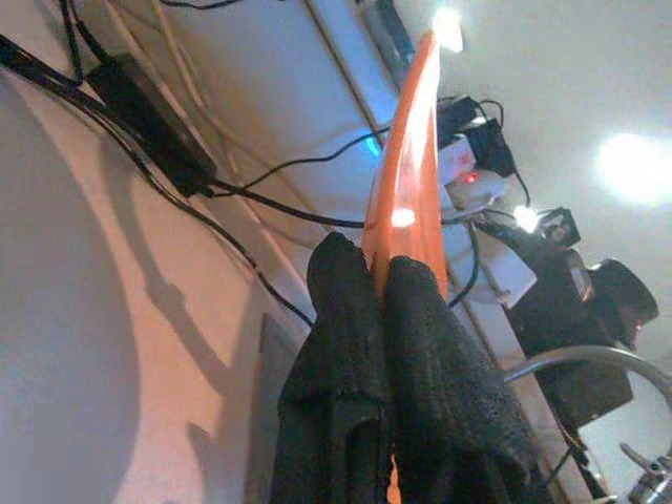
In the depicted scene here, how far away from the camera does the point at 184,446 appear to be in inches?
8.80

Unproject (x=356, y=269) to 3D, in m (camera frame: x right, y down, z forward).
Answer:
(0.003, 0.003, 0.085)

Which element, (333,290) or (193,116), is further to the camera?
(193,116)

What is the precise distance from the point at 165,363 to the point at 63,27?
11.59 inches

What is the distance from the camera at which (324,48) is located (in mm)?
401

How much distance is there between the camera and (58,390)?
171mm

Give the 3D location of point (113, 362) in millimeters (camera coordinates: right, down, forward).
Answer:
(-110, 52, 208)

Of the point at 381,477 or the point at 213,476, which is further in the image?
the point at 213,476

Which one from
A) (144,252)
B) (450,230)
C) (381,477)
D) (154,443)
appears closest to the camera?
(381,477)

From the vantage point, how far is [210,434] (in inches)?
9.80

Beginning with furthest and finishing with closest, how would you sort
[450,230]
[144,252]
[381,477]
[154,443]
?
[450,230]
[144,252]
[154,443]
[381,477]

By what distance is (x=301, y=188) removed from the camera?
1.487ft

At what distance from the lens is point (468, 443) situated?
5.6 centimetres

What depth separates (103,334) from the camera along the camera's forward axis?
211mm

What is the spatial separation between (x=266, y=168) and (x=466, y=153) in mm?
243

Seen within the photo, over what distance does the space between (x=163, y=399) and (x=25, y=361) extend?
0.078 metres

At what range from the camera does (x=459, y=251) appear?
0.501 m

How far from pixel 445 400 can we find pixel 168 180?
0.383m

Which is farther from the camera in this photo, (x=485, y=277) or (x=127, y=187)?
(x=485, y=277)

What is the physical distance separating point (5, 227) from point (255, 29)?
291 mm

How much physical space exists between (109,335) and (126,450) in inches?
2.29

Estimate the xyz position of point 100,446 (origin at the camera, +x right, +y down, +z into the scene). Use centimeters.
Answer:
(-9.9, 7.9, 17.6)

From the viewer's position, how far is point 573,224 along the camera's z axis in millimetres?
766
